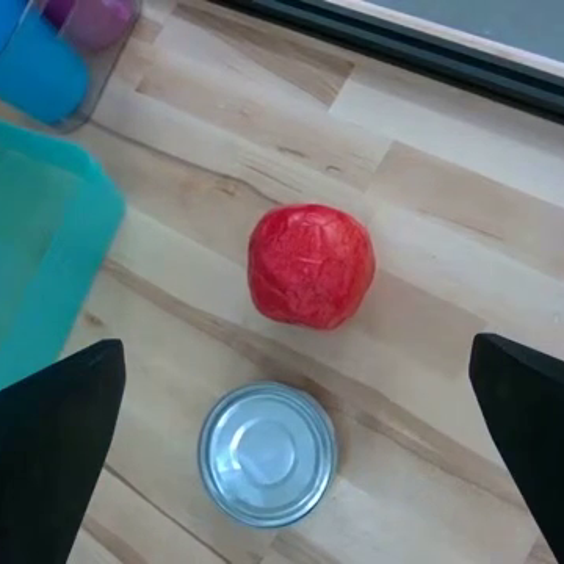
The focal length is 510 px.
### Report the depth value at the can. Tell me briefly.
12.1 inches or so.

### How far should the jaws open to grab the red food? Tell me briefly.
Approximately 3.0 inches.

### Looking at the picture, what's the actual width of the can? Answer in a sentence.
My estimate is 3.4 inches.

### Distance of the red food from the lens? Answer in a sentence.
I'd say 11.0 inches.

